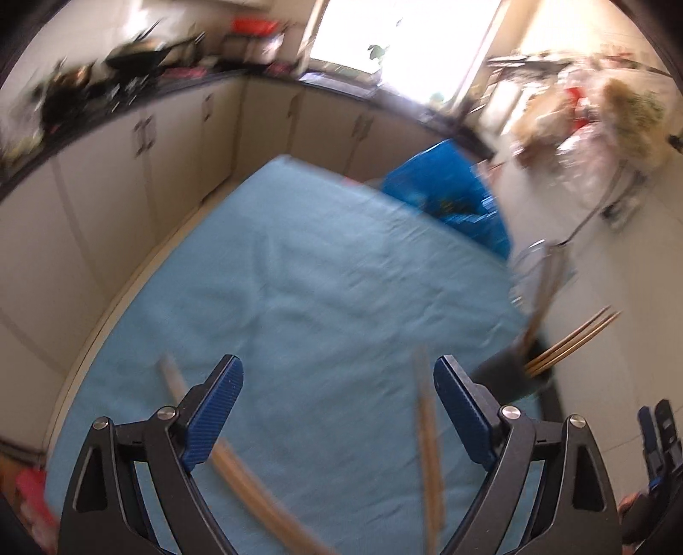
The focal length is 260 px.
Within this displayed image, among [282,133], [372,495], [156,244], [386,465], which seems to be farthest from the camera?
[282,133]

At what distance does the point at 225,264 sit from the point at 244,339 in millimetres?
107

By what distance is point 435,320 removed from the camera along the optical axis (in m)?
0.369

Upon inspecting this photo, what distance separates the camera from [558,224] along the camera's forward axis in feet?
1.972

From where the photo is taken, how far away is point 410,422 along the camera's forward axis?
0.261 meters

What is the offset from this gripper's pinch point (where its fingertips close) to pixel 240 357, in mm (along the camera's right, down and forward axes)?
(-101, 40, 119)

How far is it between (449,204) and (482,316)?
1.633 ft

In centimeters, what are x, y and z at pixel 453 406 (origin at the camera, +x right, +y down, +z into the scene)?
(4.4, 4.7, 8.7)

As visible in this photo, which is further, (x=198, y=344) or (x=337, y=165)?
(x=337, y=165)

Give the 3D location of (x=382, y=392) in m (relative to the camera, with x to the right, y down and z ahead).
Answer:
(0.049, 0.120, 0.276)

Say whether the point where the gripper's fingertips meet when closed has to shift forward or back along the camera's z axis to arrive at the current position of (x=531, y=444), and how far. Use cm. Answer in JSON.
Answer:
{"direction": "back", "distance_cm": 8.1}

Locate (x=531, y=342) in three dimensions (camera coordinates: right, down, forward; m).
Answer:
(0.237, 0.070, 0.254)

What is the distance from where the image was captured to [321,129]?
126.2cm

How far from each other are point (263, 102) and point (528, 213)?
1.431 metres

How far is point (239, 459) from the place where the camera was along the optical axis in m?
0.187

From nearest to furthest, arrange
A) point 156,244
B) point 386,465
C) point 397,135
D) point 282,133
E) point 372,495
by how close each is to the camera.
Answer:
point 372,495, point 386,465, point 156,244, point 397,135, point 282,133

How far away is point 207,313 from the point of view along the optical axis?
265 mm

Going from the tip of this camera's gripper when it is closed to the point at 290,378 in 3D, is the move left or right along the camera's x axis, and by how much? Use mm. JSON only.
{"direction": "left", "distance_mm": 50}

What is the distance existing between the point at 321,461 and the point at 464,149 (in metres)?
1.499

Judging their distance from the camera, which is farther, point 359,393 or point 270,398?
point 359,393

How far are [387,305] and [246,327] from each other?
0.622 ft

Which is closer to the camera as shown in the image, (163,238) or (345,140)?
(163,238)

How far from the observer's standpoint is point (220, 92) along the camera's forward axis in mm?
950

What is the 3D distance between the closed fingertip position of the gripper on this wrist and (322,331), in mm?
173

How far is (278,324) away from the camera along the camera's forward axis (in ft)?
0.946

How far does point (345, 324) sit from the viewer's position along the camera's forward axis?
317mm

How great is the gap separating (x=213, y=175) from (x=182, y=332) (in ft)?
4.704
